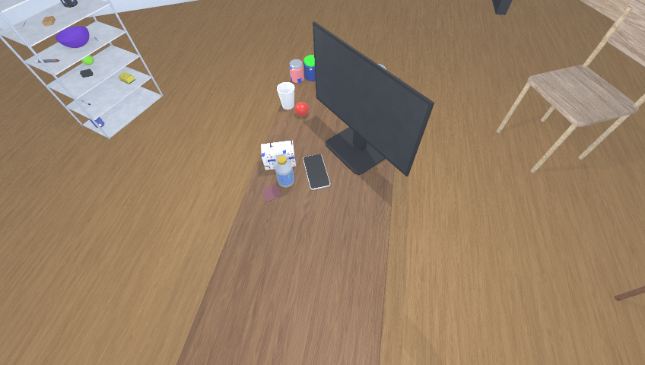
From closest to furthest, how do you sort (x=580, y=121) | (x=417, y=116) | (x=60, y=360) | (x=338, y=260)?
1. (x=417, y=116)
2. (x=338, y=260)
3. (x=60, y=360)
4. (x=580, y=121)

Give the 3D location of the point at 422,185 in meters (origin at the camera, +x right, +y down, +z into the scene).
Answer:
(0.651, 0.017, 1.983)

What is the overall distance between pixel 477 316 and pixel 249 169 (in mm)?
1583

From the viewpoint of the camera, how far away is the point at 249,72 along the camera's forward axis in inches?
106.39

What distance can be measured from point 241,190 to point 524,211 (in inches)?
69.68

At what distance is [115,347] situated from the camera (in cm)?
148.3

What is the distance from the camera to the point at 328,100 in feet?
3.985

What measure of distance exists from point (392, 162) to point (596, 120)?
1.392 m

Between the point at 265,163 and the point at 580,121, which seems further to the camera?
the point at 580,121

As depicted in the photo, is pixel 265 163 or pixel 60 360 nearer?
pixel 265 163

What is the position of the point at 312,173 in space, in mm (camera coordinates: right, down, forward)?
(-40, -34, 1173)

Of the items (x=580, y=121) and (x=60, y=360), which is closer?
(x=60, y=360)

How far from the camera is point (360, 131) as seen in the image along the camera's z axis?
1136 millimetres

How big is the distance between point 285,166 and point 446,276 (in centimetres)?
113.1

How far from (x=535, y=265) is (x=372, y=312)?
50.44 inches

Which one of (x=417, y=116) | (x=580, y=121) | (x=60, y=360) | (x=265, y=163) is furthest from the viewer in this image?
(x=580, y=121)

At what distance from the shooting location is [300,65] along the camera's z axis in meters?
1.426

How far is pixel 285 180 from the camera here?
111.3 centimetres

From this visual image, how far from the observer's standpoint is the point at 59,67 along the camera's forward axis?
1.867 metres

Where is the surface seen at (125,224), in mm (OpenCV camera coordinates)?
(-1208, 258, 1865)

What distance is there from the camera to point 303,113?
1333 millimetres

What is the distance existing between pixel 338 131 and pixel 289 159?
274mm

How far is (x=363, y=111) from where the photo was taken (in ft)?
3.457
